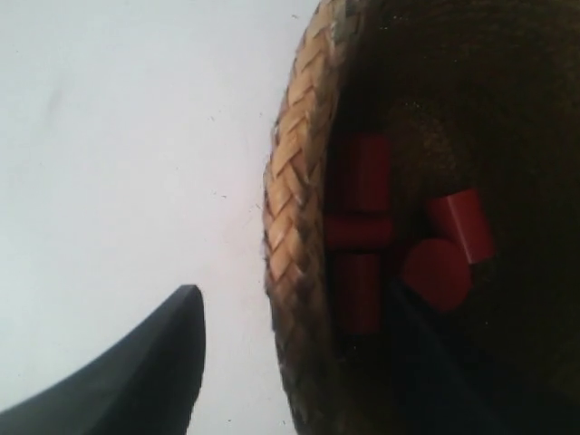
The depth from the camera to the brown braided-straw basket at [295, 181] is 0.11 meters.
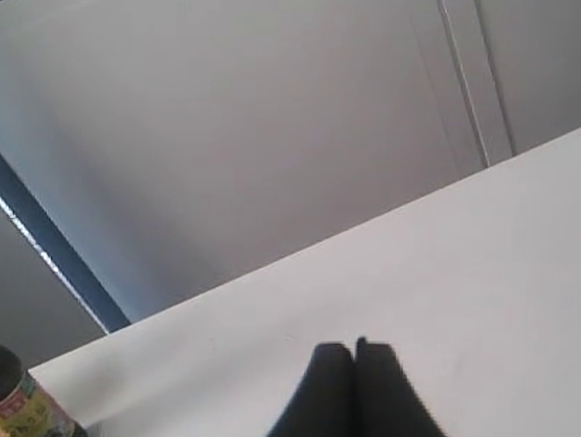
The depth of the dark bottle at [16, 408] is 0.74 meters.
